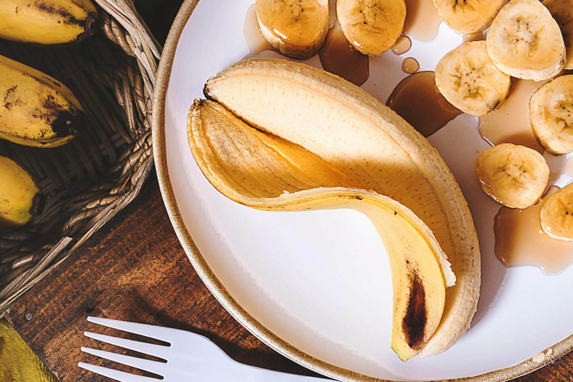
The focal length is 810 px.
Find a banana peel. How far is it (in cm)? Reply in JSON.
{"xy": [346, 169], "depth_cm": 27.5}
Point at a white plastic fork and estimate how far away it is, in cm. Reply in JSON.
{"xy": [225, 372], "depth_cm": 30.3}
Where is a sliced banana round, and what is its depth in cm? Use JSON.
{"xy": [294, 13], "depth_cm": 27.8}
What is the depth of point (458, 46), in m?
0.293
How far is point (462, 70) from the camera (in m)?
0.281
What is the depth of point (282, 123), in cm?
27.5
